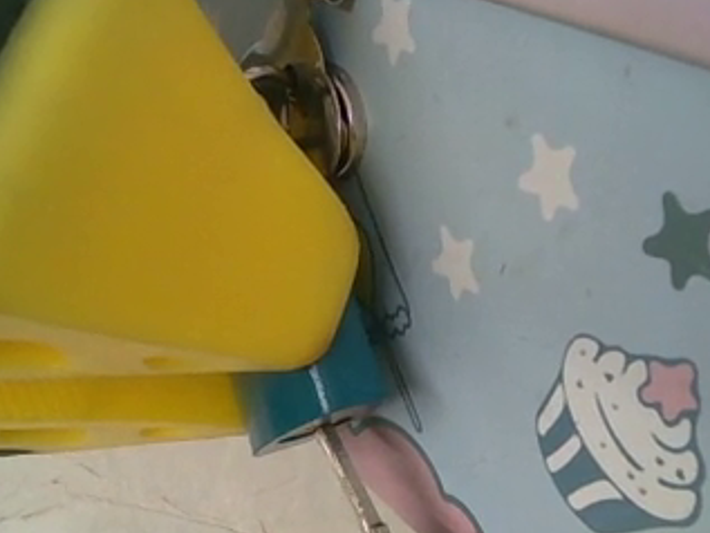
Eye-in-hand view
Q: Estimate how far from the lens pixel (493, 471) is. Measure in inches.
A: 3.3 in, roughly.
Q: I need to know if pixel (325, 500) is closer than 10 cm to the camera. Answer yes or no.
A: No.
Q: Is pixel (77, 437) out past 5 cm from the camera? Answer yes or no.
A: Yes.
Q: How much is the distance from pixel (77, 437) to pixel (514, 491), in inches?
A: The distance is about 2.2 in.
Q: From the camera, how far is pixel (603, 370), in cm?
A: Roughly 7.0 cm from the viewpoint.
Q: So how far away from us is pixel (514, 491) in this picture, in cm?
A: Approximately 8.1 cm.
